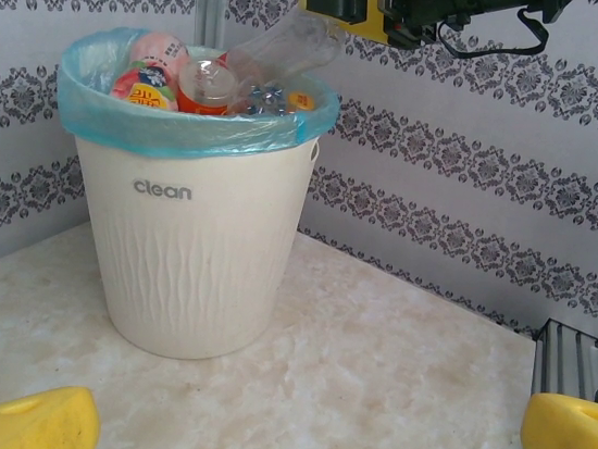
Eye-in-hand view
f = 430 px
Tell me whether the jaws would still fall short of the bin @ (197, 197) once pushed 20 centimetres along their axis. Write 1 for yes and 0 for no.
1
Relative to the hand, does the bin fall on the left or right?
Left
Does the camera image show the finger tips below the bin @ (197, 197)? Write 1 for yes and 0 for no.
1
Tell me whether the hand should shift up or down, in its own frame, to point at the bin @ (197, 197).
Down
